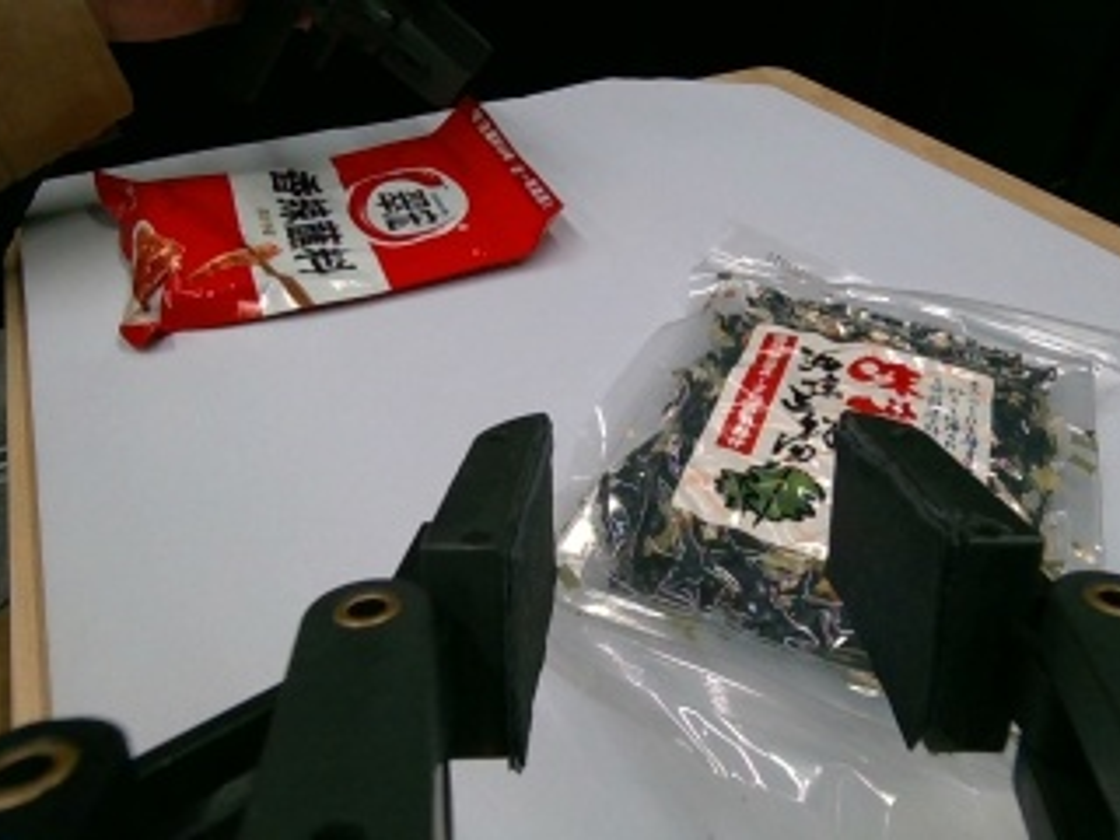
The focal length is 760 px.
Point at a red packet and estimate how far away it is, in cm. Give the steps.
Position in the image: (250, 246)
Opposite edges: (128, 258), (540, 178)
Span in the image = sqrt((540 - 128)^2 + (258 - 178)^2) = 420 px
True span ≈ 20.6 cm
Depth = focal length * true span / span in the image = 760 * 20.6 / 420 = 37.3 cm
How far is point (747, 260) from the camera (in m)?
0.383
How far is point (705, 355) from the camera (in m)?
0.313
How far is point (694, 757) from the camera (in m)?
0.207
